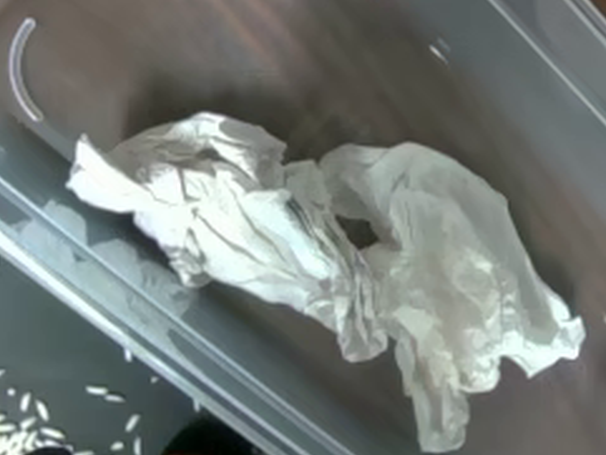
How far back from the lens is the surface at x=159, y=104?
10.9 inches

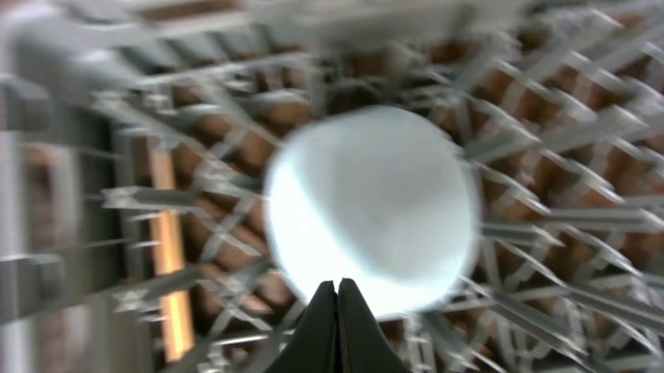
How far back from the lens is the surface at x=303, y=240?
6.5 inches

